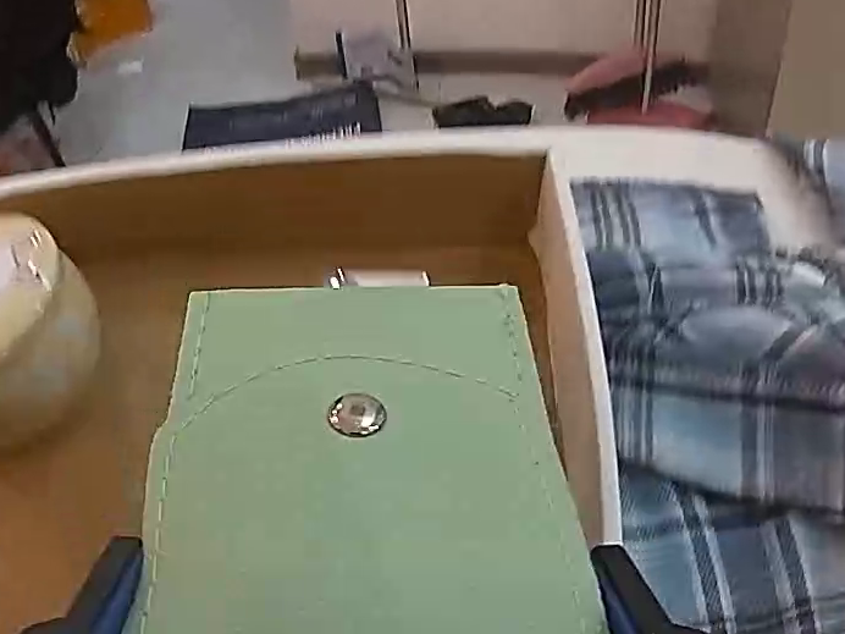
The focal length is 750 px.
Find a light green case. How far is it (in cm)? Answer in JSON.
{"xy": [393, 593], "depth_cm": 10.4}
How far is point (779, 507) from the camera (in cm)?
18.8
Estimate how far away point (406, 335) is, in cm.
14.3
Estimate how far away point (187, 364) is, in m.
0.140
